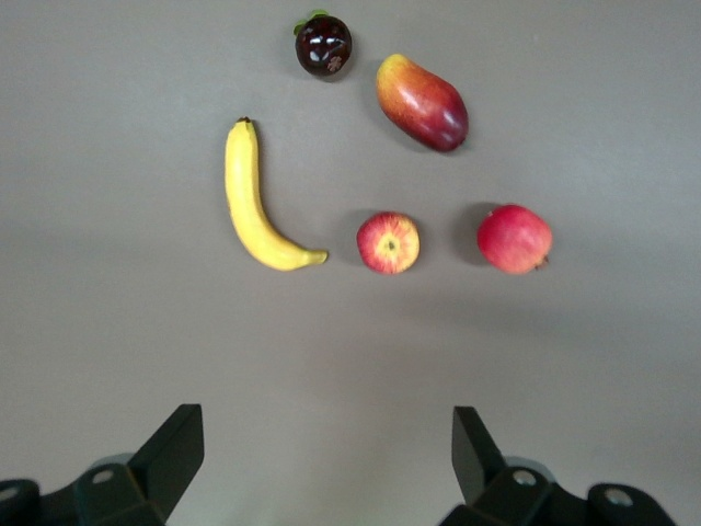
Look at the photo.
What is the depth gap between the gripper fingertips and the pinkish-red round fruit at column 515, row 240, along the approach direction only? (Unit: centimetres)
29.6 cm.
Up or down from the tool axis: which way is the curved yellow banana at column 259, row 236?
Up.
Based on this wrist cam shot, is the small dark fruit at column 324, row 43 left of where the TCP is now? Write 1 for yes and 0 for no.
1
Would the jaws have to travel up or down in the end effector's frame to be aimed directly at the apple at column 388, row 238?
Up.
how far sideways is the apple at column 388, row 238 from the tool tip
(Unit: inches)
1.9 in right.
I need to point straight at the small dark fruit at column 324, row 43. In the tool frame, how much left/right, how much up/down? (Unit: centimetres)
2.1 cm left, then 27.0 cm up.
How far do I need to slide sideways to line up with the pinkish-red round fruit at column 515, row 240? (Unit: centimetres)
18.2 cm right.
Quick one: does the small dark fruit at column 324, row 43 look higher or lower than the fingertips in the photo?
Higher.
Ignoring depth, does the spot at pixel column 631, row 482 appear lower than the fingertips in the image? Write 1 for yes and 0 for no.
1.
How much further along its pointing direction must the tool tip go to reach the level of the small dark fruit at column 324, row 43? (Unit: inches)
11.8 in.
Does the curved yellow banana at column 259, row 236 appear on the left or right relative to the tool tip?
Left.
